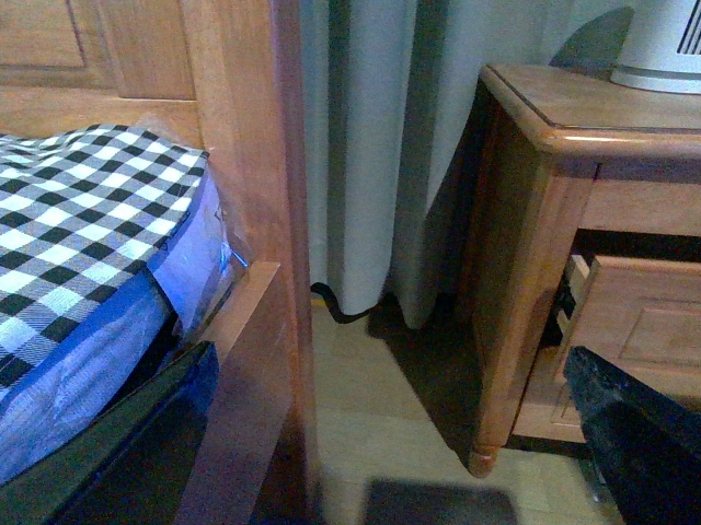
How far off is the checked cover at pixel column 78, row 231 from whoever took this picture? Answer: 8.1 inches
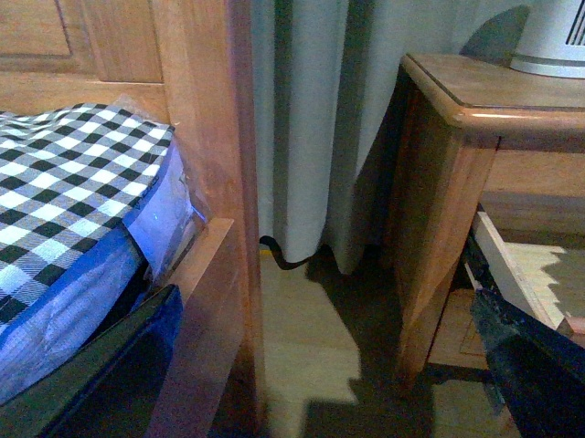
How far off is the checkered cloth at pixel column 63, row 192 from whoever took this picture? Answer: 8.1 inches
